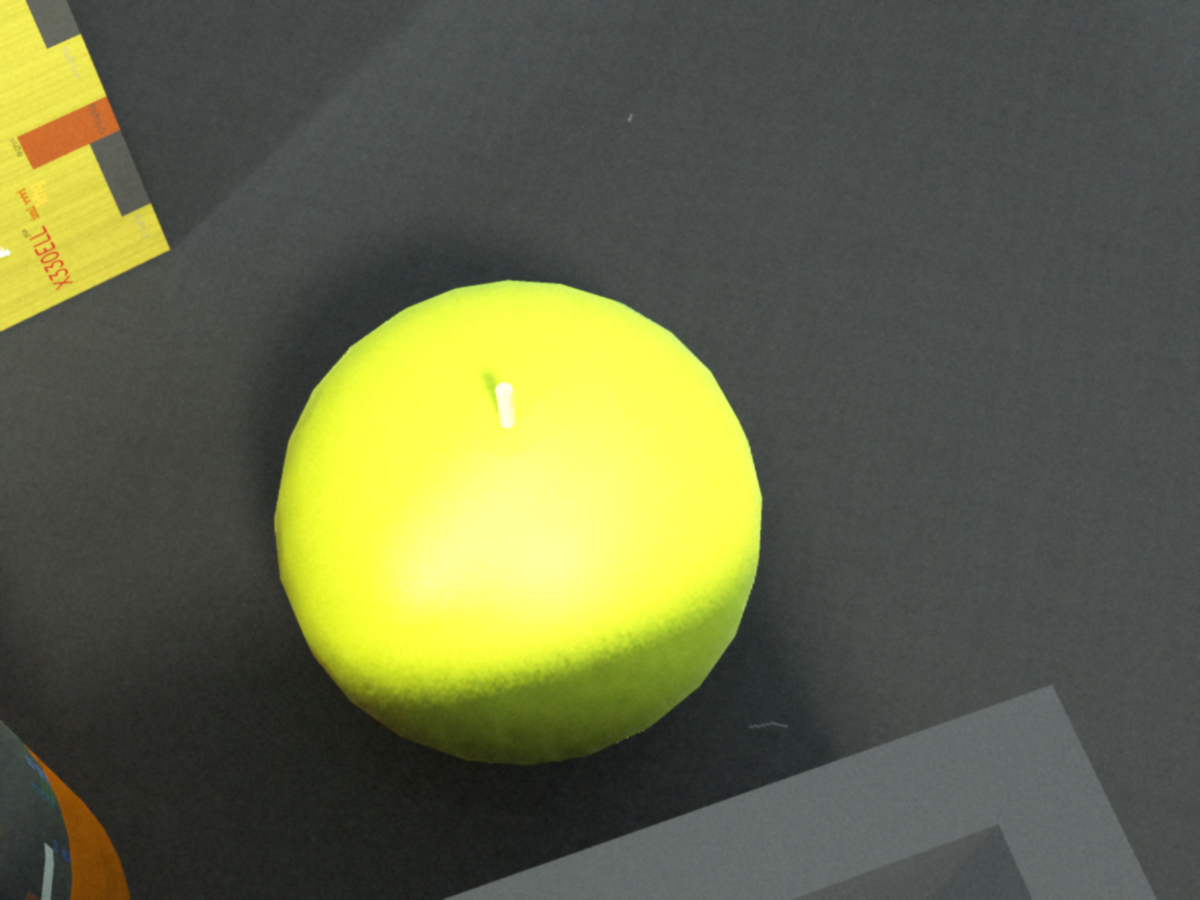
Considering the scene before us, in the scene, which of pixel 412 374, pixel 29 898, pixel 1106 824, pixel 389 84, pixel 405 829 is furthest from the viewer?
pixel 389 84

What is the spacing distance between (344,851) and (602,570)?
8.9cm

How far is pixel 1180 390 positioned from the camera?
1.200ft

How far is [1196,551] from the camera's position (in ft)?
1.15

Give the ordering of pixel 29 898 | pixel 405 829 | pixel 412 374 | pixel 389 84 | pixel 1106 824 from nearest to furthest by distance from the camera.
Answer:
pixel 1106 824
pixel 29 898
pixel 412 374
pixel 405 829
pixel 389 84

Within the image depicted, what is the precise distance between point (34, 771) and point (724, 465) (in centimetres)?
12.0

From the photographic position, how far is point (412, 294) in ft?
1.24

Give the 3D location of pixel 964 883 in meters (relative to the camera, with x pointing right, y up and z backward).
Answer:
(0.046, -0.055, -0.228)

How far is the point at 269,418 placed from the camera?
365 millimetres

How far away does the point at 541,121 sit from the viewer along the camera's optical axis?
0.40 metres

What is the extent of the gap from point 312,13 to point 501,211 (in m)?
0.07

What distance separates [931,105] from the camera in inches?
15.66

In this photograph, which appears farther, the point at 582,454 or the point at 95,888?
the point at 95,888

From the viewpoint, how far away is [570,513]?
0.27 m

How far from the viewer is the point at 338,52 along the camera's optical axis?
0.41 meters

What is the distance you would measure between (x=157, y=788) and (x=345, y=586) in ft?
0.25

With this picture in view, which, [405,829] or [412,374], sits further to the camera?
[405,829]

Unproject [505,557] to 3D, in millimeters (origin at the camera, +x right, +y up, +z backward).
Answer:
(-14, -16, -272)

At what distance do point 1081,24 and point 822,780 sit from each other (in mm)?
255

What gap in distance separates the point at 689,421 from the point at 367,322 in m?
0.11

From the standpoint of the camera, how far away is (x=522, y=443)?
27.5cm

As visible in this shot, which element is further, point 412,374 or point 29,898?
point 412,374

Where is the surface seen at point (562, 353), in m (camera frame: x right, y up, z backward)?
(-0.006, 0.015, -0.284)
